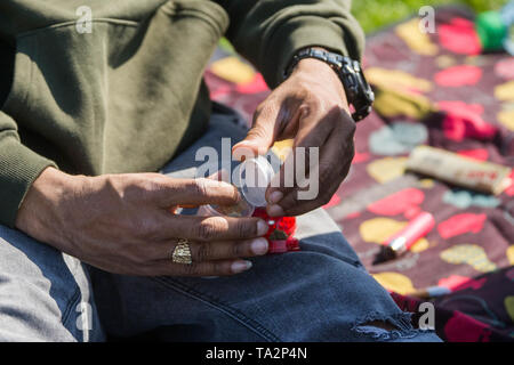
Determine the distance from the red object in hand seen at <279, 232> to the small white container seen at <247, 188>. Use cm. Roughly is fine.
4 cm

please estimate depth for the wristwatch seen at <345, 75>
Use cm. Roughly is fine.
67 cm

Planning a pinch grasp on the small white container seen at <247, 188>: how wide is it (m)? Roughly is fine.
0.04 m

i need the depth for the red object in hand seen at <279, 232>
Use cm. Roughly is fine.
62 cm

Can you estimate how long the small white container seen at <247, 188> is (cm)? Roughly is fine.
5 cm

